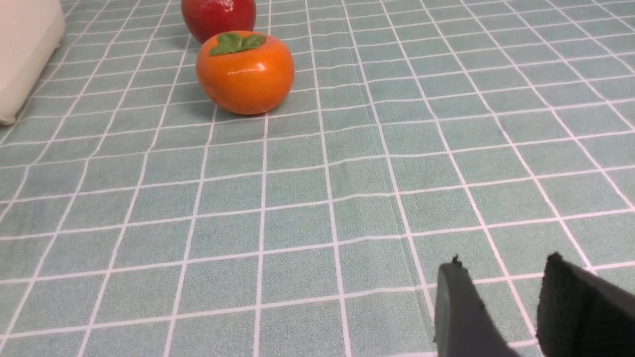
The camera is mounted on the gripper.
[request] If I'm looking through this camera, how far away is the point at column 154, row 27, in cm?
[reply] 58.6 centimeters
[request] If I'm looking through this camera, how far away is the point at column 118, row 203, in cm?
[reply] 33.7 centimeters
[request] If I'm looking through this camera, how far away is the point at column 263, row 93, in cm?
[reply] 37.9 centimeters
